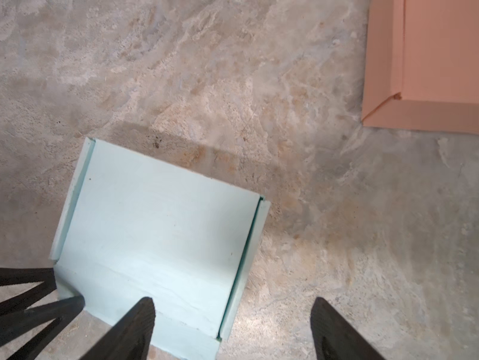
TCP to the box seen at (158,234) along tool axis (cm) = 6.4
lateral move to align with the box seen at (158,234) (cm; use signs: + is left) = 5.2
